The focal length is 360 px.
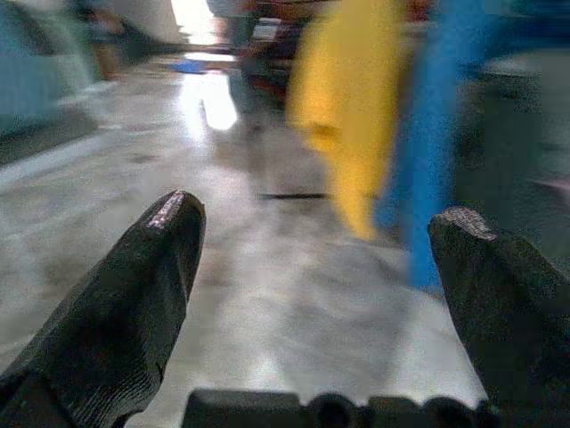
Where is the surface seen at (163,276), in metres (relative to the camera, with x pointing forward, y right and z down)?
(0.071, -0.024, 0.013)

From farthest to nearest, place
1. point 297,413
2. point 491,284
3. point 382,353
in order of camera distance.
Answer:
point 382,353, point 491,284, point 297,413

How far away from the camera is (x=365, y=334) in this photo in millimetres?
922

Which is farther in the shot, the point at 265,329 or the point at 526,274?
the point at 265,329

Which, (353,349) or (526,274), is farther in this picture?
(353,349)

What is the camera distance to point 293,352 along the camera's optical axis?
35.29 inches

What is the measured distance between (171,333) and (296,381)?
85.2cm

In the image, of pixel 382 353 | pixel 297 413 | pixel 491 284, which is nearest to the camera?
pixel 297 413

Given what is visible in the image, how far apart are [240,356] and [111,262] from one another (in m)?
0.901

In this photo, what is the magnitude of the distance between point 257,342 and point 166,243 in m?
0.907

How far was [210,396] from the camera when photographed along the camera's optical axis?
51 millimetres

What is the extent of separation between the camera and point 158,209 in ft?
0.275

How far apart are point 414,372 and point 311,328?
262 millimetres

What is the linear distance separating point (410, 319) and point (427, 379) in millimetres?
153

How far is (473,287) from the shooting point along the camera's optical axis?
81mm

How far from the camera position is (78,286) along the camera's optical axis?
6.4 cm

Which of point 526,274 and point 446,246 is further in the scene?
point 446,246

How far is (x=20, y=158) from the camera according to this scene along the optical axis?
92.1 centimetres

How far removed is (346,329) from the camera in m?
0.935

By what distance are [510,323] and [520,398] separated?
13mm

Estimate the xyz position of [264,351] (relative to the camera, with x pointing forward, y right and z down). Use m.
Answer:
(0.901, -0.048, 0.347)

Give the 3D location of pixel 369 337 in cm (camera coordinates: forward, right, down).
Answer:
(91.5, 21.5, 31.7)

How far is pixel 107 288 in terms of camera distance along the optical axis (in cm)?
6.2
